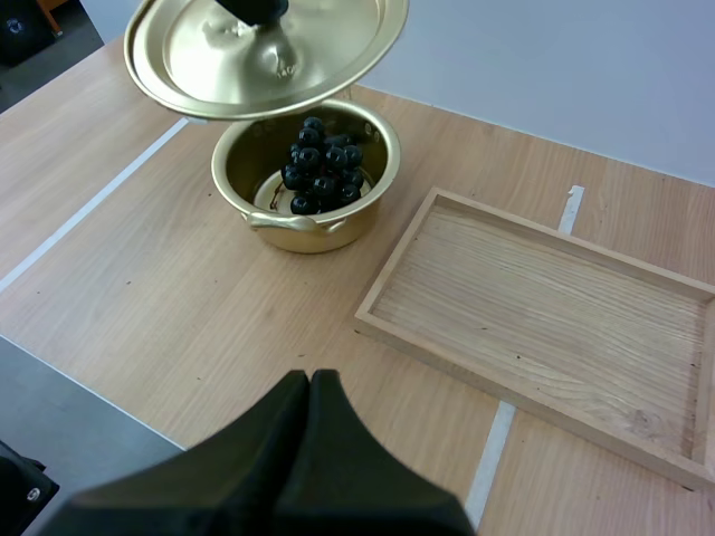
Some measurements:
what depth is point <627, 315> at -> 35.5 cm
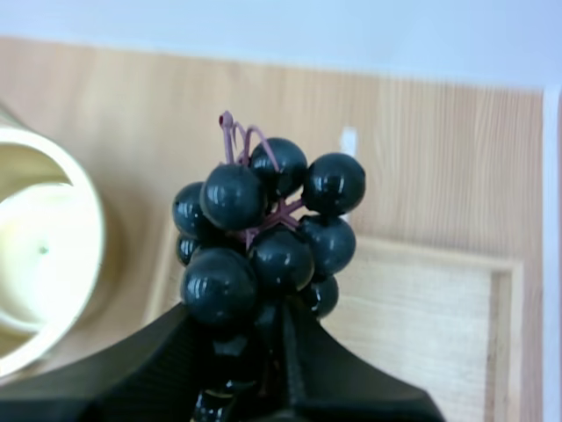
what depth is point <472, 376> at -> 25.1 cm
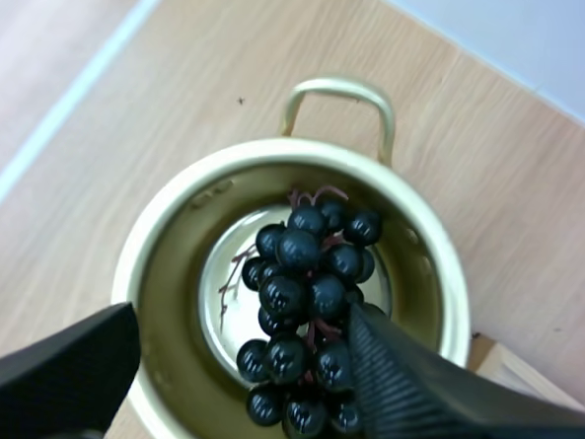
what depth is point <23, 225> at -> 26.6 cm
